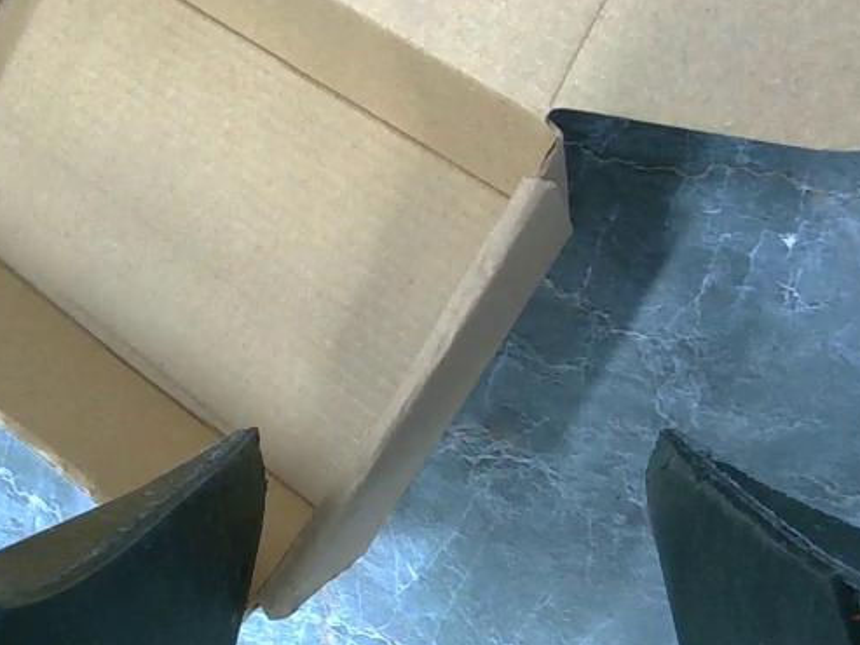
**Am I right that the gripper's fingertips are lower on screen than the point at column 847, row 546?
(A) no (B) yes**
A

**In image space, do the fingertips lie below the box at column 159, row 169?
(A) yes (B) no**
A

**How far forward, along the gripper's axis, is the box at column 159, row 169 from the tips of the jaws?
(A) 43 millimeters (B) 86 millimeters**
B

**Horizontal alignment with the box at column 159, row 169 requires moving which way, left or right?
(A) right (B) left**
B

